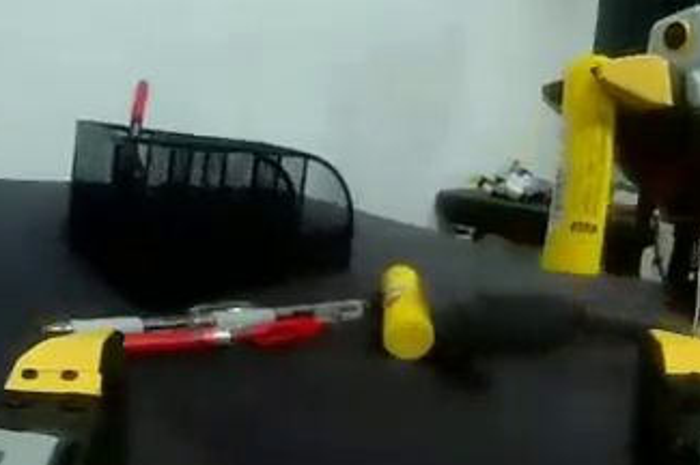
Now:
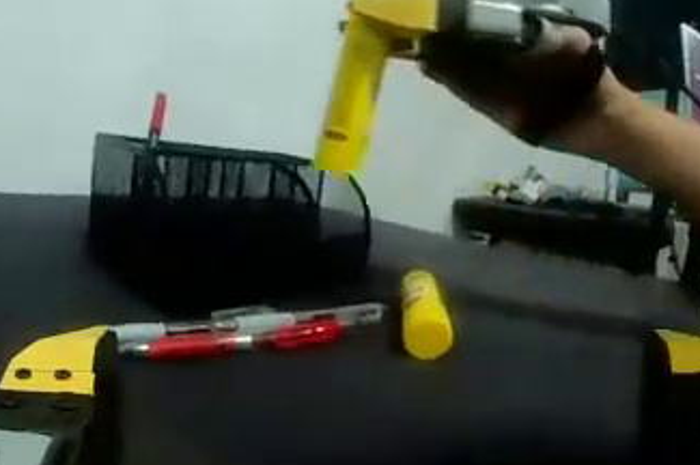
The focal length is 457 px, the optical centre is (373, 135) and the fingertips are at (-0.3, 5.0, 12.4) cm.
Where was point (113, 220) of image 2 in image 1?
[92, 208]
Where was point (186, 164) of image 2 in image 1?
[168, 153]
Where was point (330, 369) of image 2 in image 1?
[311, 366]
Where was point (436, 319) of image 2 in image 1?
[417, 318]
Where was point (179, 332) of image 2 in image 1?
[158, 327]
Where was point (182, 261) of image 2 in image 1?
[160, 252]
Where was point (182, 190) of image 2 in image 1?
[163, 179]
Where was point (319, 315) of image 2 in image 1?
[299, 311]
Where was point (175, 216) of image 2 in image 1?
[155, 205]
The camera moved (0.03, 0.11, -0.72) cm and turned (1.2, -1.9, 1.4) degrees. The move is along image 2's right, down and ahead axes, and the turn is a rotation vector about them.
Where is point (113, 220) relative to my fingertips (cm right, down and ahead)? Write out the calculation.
Same point in image 1: (92, 208)
Lens distortion: too large to triangulate
Estimated depth ≈ 29.2 cm
Right of the camera ≈ -19.2 cm
Down from the camera ≈ 6.3 cm
From the fingertips = (right, down, depth) − fingertips = (-19.2, 6.3, 29.2) − (-0.3, 5.0, 12.4) = (-18.9, 1.3, 16.8) cm
Between the fingers? no
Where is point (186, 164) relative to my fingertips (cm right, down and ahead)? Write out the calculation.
Same point in image 1: (168, 153)
Lens distortion: too large to triangulate
Estimated depth ≈ 30.1 cm
Right of the camera ≈ -13.2 cm
Down from the camera ≈ 2.1 cm
From the fingertips = (right, down, depth) − fingertips = (-13.2, 2.1, 30.1) − (-0.3, 5.0, 12.4) = (-12.9, -2.9, 17.7) cm
Between the fingers? no
